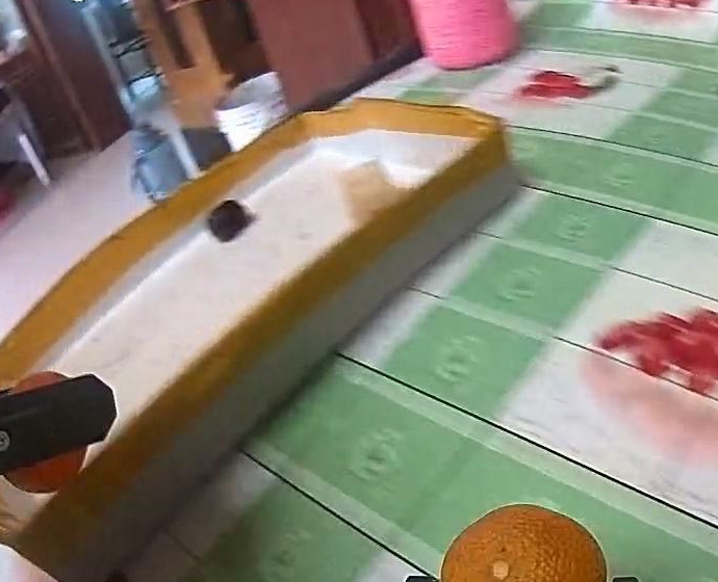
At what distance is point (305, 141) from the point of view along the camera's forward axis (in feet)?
1.464

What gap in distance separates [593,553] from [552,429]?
0.372 feet

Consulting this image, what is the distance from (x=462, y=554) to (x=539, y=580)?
0.051 ft

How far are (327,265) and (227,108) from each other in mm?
1902

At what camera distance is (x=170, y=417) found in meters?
0.220

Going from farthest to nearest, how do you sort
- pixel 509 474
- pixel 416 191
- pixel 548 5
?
1. pixel 548 5
2. pixel 416 191
3. pixel 509 474

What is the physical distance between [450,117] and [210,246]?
165 millimetres

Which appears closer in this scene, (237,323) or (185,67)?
(237,323)

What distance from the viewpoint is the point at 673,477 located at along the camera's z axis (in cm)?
17.8

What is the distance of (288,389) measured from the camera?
0.262 m

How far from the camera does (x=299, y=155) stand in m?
0.445

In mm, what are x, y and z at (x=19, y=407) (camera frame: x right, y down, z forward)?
(-88, 24, 145)

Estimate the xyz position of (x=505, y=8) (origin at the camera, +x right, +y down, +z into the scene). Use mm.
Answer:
(104, -235, 479)

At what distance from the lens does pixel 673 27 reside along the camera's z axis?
1.540ft

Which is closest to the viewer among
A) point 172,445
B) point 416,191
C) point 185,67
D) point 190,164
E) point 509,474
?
point 509,474

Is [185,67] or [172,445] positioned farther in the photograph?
[185,67]

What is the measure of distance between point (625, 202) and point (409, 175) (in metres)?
0.131

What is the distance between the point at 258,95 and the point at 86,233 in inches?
42.86

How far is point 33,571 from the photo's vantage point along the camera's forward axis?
0.803 ft

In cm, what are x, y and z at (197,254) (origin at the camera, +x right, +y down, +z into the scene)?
(-10.2, -2.6, 39.7)

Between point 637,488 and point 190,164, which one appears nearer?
point 637,488

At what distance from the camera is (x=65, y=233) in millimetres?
2738

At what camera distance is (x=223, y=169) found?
0.416 meters
